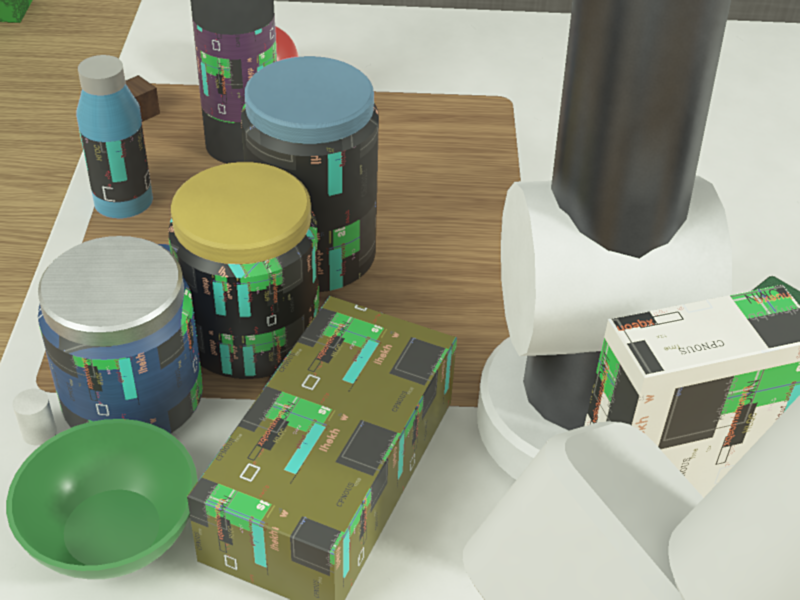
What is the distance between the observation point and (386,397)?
2.069 feet

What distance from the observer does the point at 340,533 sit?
22.20 inches

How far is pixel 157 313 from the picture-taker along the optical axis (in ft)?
2.03

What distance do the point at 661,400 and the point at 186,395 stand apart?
0.30 meters

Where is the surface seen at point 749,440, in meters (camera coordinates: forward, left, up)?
(0.541, -0.167, -0.067)

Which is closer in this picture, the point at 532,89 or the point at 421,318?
the point at 421,318

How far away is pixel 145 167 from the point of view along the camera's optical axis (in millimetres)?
819

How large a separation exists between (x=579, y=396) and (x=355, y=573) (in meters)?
0.16

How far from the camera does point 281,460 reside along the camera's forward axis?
596 millimetres

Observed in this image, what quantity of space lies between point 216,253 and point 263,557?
0.571ft

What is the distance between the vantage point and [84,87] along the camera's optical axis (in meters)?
0.77

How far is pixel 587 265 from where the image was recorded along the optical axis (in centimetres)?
56.0

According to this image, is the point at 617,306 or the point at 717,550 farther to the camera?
the point at 617,306

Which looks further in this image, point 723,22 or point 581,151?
point 581,151

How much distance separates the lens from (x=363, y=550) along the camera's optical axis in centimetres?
60.9

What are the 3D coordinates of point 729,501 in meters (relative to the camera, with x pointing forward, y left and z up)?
(0.319, -0.093, -0.057)

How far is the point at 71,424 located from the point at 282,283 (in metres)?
0.15
